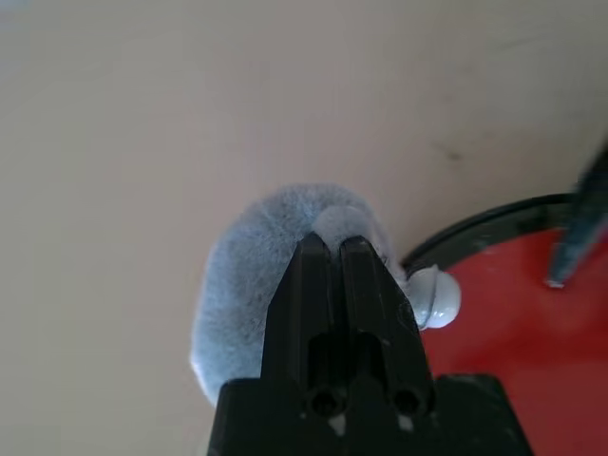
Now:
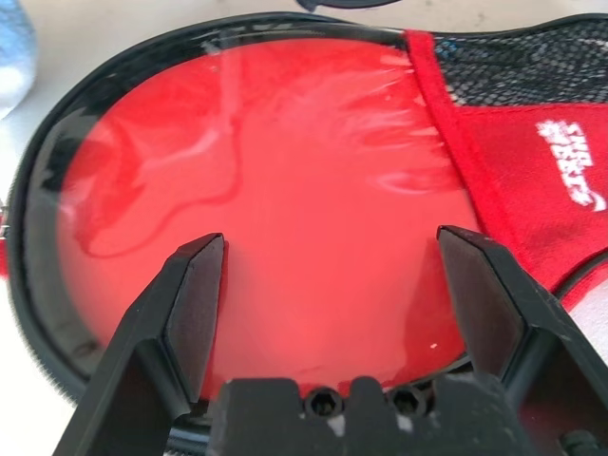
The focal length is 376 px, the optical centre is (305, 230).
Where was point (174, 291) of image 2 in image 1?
on the gripper
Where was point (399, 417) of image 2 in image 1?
on the gripper
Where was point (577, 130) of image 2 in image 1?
out of view
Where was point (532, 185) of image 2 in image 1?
out of view
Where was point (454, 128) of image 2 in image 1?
out of view
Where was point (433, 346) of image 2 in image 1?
out of view
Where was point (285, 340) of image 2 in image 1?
out of view
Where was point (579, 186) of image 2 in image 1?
out of view
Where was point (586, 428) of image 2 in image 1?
on the gripper
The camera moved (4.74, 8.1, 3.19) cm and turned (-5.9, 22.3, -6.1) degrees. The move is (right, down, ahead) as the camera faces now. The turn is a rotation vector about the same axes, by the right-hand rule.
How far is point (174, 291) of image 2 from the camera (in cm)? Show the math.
Match in image 1: it moves with the camera, so can't triangulate
Estimated depth ≈ 8.6 cm
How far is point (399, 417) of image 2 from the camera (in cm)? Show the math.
Match in image 1: it moves with the camera, so can't triangulate
Estimated depth ≈ 5.6 cm
